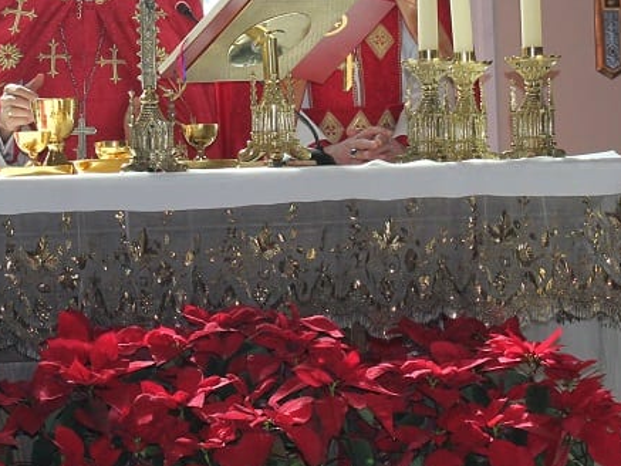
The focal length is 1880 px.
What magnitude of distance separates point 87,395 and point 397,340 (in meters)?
0.88

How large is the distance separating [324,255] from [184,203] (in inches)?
13.2

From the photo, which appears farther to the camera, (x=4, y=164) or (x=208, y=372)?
(x=4, y=164)

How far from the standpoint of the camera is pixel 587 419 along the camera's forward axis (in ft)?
12.2

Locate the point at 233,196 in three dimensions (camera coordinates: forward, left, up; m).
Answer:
(3.80, 0.16, 0.07)

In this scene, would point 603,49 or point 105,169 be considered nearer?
point 105,169

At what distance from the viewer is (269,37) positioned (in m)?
4.09

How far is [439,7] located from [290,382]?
6.41 feet

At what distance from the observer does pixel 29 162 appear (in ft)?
15.0

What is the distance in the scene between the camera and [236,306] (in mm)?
3857

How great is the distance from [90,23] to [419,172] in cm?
161

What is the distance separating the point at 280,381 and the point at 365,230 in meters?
0.41

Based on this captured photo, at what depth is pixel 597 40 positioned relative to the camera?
6969 mm

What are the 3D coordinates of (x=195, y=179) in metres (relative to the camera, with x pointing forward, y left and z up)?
(3.78, 0.23, 0.11)

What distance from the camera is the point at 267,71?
4.15m

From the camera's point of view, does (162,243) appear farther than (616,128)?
No

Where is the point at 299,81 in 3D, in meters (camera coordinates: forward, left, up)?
(4.35, 0.03, 0.35)

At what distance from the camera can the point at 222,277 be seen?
388 cm

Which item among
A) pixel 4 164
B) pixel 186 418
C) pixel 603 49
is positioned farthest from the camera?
pixel 603 49

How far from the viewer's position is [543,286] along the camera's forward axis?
3967 millimetres

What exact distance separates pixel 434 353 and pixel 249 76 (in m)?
0.79

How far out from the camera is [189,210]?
12.6ft

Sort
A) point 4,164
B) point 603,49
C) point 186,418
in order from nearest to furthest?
point 186,418 → point 4,164 → point 603,49
